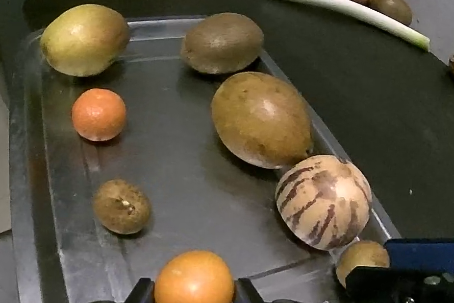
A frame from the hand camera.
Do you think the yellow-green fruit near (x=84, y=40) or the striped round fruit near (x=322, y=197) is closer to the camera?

The striped round fruit.

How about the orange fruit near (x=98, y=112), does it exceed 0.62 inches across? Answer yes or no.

Yes.

